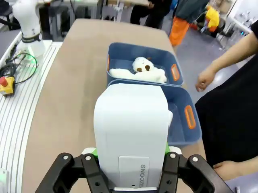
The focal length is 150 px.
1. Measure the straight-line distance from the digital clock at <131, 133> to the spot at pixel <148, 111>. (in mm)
18 millimeters.
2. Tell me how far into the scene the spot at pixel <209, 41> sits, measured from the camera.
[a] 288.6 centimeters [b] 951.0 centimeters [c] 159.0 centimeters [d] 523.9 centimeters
a
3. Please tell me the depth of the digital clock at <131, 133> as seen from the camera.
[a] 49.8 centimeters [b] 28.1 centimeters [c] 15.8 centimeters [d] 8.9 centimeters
d
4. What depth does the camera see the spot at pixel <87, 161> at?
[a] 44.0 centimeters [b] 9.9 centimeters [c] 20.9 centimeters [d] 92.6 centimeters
b
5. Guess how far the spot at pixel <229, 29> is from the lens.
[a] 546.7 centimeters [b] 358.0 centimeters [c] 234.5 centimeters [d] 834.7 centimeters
c
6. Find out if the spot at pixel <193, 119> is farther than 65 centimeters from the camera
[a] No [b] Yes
a
